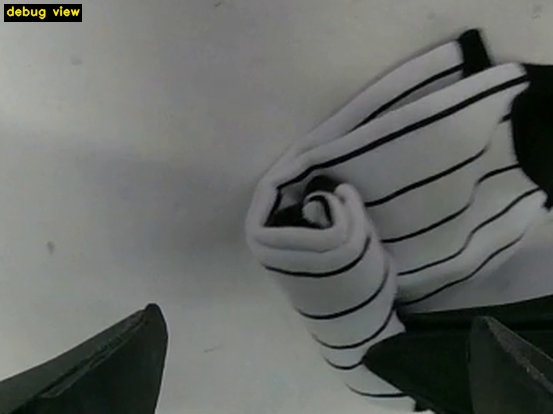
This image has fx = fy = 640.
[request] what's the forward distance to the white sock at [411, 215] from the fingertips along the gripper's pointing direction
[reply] Around 5.3 cm forward.
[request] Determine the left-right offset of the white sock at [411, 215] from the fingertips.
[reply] 2.7 cm to the right, more or less.
